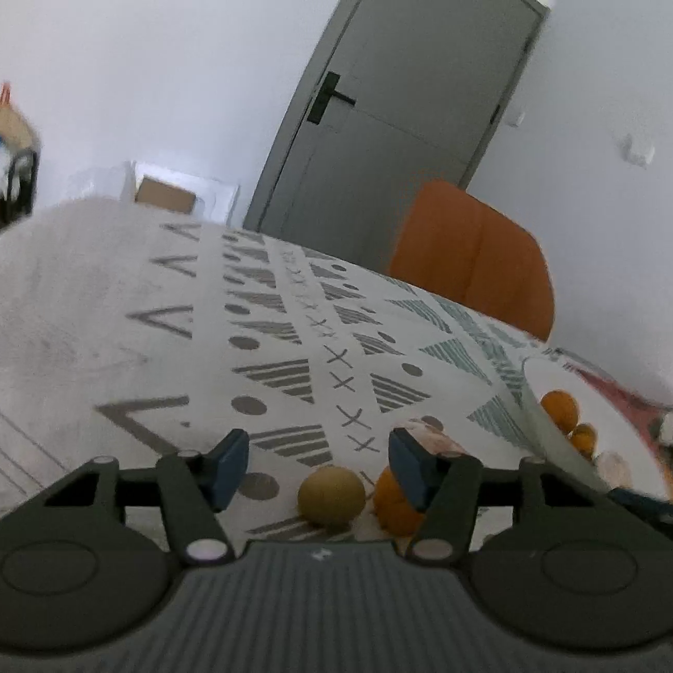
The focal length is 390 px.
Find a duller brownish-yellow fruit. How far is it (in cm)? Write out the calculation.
Position in the image: (331, 496)
Endpoints: (297, 496), (365, 496)
Span in pixels = 365 − 297 = 68 px
True span ≈ 2.8 cm
Depth = focal length × true span / span in pixels = 390 × 2.8 / 68 = 16.1 cm
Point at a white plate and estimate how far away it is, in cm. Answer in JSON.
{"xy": [544, 375], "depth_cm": 33.9}
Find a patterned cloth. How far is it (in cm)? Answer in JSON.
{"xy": [130, 333], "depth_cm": 19.9}
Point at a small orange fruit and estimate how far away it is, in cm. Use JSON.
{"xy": [584, 438], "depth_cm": 27.6}
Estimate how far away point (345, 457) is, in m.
0.192
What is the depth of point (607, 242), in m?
0.898
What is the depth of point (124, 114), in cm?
118.7
